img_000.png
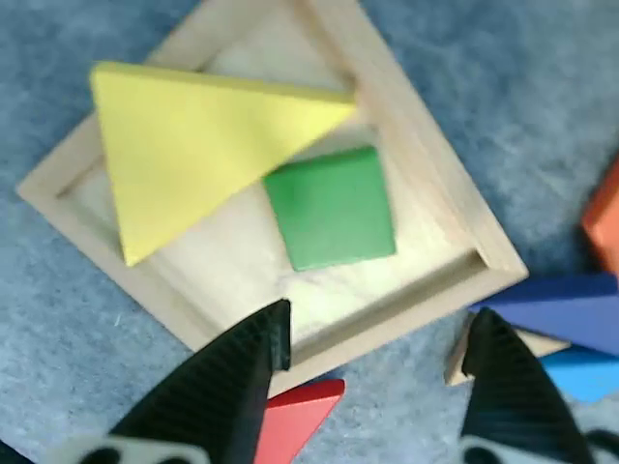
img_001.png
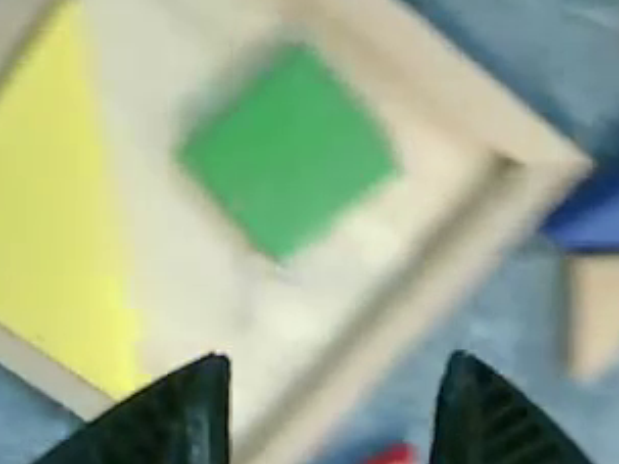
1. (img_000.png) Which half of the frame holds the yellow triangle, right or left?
left
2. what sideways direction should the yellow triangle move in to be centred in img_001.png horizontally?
right
